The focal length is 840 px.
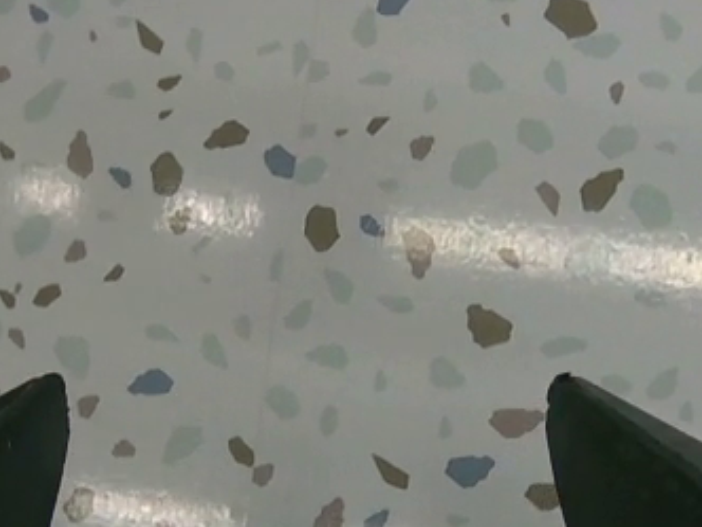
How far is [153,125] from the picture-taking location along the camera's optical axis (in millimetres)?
356

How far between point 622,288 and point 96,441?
0.736 feet

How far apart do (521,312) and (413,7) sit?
0.132 m

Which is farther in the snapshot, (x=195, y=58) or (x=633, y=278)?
(x=195, y=58)

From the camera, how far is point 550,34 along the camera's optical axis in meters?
0.339

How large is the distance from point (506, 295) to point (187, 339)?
0.132 m

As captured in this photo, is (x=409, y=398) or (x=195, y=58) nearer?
(x=409, y=398)

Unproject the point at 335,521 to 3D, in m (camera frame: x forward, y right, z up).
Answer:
(0.331, -0.007, -0.104)

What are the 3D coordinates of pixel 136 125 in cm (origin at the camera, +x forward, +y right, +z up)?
(35.7, -9.3, 5.9)

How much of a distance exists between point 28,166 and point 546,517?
263mm

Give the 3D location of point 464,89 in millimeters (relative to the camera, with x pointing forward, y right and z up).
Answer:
(341, 45, 70)

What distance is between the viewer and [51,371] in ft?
1.155

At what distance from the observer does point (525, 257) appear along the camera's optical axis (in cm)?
33.2

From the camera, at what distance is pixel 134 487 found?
343 mm

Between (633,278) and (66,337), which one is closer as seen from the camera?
(633,278)

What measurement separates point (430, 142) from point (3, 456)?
25.2cm

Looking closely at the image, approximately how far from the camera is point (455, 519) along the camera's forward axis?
0.326m

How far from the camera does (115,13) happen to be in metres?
0.364

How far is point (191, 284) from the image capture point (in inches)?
13.70

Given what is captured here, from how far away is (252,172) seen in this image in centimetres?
34.9

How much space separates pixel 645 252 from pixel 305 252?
0.438ft
